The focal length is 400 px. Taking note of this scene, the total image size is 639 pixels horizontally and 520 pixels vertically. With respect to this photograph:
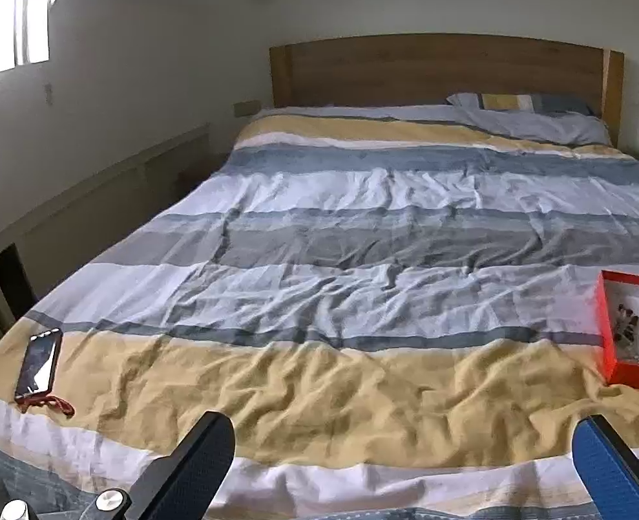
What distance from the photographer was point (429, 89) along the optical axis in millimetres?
1829

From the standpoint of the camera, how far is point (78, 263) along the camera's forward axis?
1.38 metres

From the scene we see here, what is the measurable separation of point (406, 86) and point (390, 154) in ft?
2.46

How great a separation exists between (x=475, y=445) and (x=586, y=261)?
1.484 feet

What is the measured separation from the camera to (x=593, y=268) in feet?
1.81

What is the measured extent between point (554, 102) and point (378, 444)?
1.92m

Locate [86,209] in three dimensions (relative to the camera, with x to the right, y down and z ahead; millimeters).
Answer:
(-960, -224, 1422)

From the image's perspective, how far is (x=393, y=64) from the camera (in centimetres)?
182.8

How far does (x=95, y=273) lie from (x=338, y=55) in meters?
1.65

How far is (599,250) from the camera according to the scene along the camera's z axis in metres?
0.60

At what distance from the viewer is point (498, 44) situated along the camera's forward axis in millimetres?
1643

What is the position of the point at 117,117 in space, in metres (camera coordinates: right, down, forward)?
(-0.909, -0.629, 1.518)

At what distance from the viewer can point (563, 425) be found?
0.981 ft

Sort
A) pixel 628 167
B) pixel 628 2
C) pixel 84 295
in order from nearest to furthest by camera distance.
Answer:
pixel 84 295 → pixel 628 167 → pixel 628 2

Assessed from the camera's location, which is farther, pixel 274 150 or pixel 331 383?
pixel 274 150

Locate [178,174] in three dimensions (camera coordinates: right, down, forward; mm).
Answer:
(-778, -465, 2049)

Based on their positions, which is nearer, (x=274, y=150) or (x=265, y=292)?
(x=265, y=292)

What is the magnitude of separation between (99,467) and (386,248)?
561mm

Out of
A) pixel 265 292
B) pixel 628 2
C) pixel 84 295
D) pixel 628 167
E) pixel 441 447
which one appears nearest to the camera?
pixel 441 447

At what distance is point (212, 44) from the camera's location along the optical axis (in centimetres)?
203.3

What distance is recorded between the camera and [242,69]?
207.3 centimetres

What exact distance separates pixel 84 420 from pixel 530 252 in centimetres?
73.1

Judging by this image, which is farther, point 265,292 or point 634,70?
point 634,70
